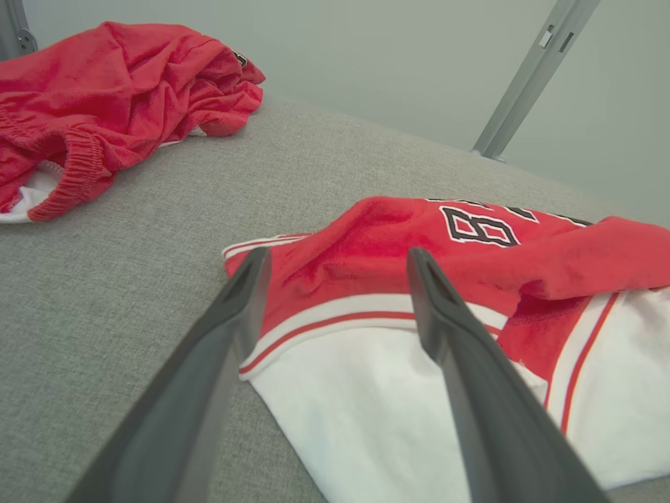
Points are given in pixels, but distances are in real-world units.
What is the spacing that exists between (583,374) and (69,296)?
272 millimetres

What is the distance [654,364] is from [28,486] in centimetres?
30.3

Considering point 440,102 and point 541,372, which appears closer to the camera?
point 541,372

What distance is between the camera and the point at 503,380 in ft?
0.222

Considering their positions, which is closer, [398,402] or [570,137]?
[398,402]

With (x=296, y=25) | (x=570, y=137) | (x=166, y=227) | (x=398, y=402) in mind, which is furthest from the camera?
(x=570, y=137)

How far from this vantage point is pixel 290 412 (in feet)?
0.508

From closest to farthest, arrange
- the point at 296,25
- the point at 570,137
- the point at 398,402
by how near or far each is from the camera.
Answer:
the point at 398,402
the point at 296,25
the point at 570,137

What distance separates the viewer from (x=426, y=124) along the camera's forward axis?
0.710m

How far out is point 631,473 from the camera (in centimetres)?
16.8

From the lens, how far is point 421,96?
0.669 m

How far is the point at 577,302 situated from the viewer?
20.5 cm

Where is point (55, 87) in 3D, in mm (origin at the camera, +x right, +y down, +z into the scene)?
(-188, -110, 215)

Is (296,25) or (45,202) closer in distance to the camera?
(45,202)

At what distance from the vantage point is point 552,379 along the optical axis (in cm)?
18.6

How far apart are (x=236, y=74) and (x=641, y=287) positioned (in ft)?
1.118

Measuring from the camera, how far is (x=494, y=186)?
0.347 m

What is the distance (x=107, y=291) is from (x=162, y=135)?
0.124m

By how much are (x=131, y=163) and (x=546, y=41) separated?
707mm

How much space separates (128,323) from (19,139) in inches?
4.94

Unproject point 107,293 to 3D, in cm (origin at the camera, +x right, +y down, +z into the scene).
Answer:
(-11.5, 2.1, 16.9)

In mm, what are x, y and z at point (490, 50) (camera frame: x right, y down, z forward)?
(283, -366, 605)

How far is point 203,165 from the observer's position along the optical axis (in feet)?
0.822
